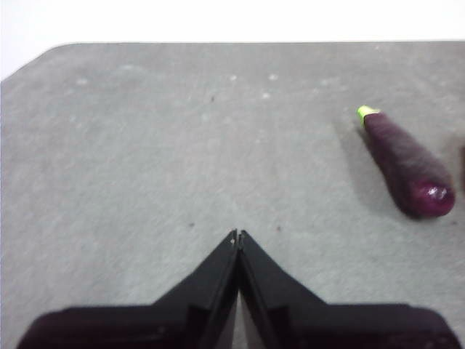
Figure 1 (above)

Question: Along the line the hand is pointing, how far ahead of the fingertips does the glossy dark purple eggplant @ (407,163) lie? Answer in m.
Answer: 0.16 m

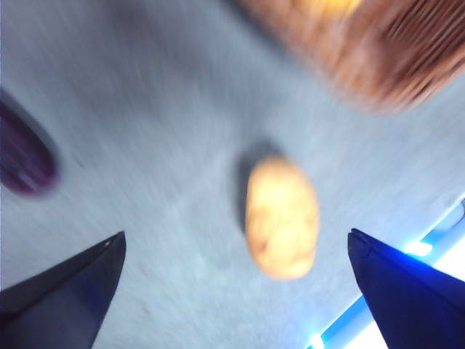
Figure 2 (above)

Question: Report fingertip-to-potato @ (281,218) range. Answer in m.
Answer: 0.11 m

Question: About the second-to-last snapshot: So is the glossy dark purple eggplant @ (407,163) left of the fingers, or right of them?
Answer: Right

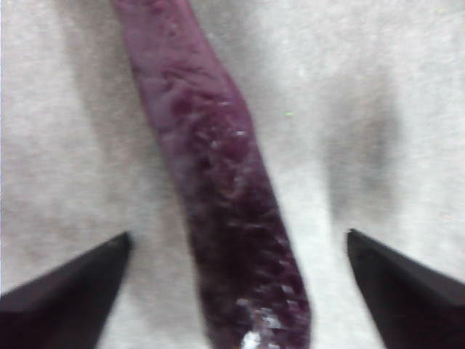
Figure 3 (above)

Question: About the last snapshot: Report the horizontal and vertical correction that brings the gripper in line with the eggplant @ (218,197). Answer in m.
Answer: Left by 0.01 m, then up by 0.03 m

